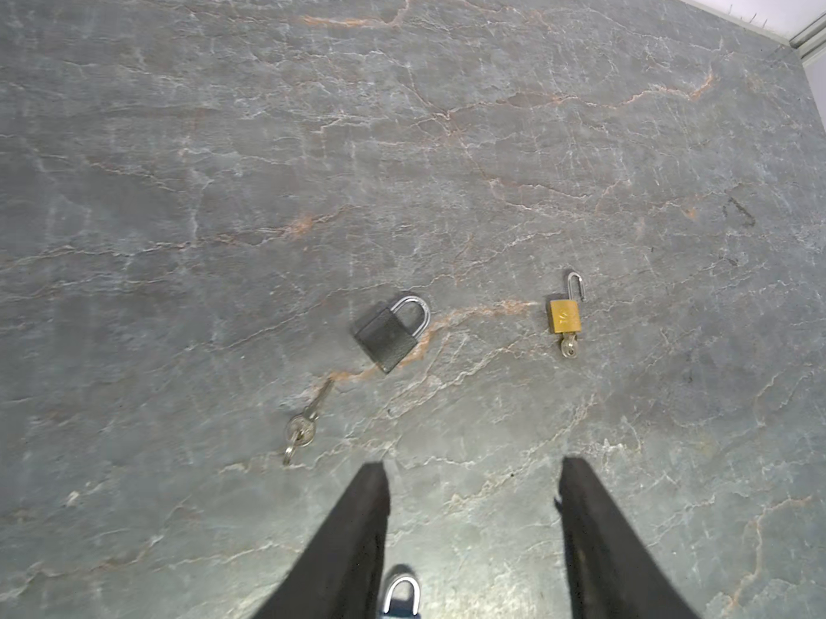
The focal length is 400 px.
Tell me which is farther from the gripper's fingertips, the brass padlock located at (563,308) or the key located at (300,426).
=> the brass padlock
As pictured, are the gripper fingers to the left or the right of the black padlock located at (383,337)?
=> right
gripper goes 8 centimeters forward, fingertips past the black padlock located at (383,337)? Reply YES or NO.
=> NO
